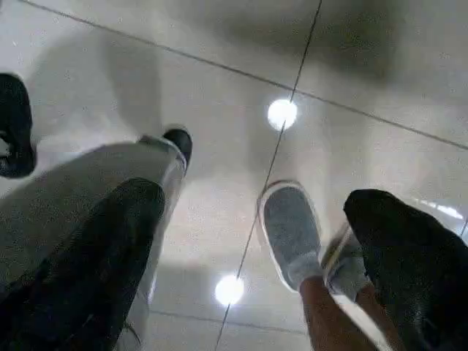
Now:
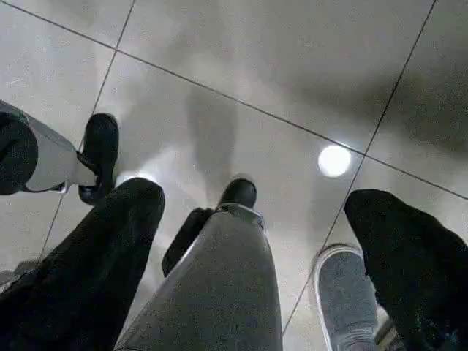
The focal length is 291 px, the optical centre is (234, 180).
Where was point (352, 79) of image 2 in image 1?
[273, 11]
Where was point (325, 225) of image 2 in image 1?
[264, 165]
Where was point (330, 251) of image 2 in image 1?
[272, 189]
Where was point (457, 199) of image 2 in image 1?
[381, 123]
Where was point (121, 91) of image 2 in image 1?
[19, 43]
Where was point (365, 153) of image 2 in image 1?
[294, 89]
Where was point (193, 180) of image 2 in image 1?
[123, 136]
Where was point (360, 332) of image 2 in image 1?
[305, 257]
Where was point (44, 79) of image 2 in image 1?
out of view
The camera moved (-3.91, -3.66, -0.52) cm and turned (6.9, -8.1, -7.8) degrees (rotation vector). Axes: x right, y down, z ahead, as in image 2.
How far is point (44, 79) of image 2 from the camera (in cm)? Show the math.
Same point in image 1: out of view, so can't triangulate
Depth by eye ≈ 54.5 cm
